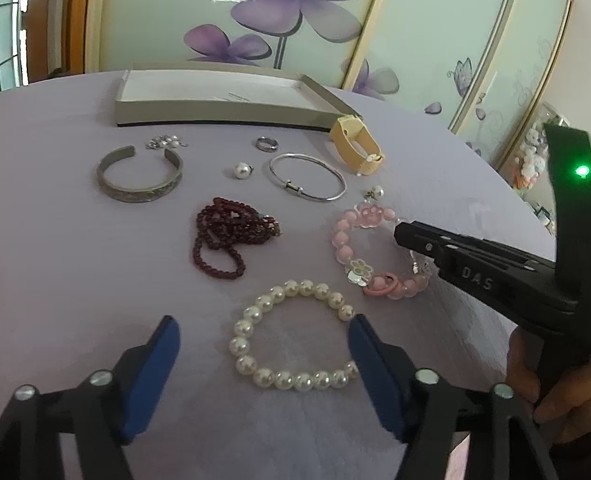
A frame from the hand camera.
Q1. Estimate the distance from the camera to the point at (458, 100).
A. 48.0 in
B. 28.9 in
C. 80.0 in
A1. A

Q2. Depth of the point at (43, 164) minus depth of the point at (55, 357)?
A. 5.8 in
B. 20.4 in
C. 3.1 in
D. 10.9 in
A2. C

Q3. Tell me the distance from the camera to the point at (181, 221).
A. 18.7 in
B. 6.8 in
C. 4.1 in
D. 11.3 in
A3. B

